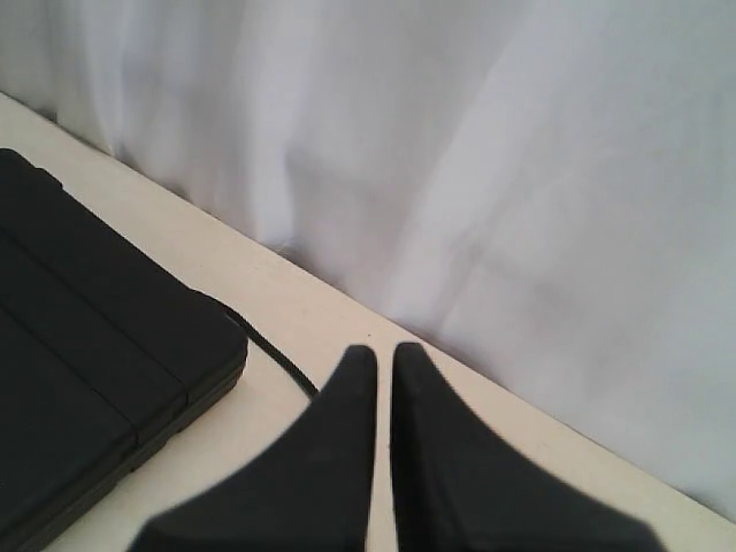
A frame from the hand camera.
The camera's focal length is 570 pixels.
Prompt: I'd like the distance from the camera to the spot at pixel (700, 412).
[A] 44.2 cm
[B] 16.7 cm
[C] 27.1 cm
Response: [A]

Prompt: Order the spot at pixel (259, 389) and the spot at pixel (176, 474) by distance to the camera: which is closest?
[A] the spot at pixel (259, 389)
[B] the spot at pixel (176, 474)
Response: [B]

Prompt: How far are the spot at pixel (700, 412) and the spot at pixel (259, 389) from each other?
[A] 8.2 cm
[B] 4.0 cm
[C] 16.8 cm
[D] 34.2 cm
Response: [D]

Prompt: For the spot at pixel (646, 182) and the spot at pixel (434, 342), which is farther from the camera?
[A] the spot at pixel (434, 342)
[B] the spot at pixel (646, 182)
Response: [A]

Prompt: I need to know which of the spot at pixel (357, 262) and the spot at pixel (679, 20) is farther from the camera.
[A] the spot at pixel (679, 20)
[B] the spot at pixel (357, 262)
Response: [B]

